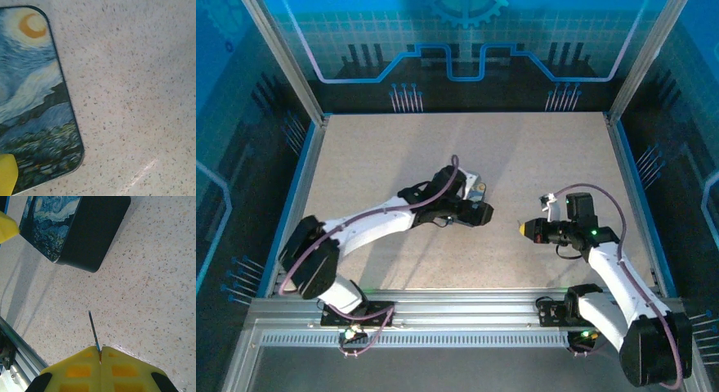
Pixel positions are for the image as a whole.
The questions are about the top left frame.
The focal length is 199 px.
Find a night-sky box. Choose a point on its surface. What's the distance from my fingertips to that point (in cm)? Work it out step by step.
Where the fingertips would meet: at (114, 165), depth ~ 9.3 cm
Night-sky box: at (4, 93), depth ~ 13.3 cm
Ahead = object depth - fingertip depth = 13.3 - 9.3 = 4.0 cm
Right of the fingertips ~ -7.3 cm
Down from the fingertips ~ -3.4 cm
Total distance = sqrt(ahead**2 + right**2 + down**2) = sqrt(4.0**2 + (-7.3)**2 + (-3.4)**2) = 9.0 cm
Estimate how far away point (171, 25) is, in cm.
29.8
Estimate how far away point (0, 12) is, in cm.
14.2
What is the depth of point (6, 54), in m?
0.14
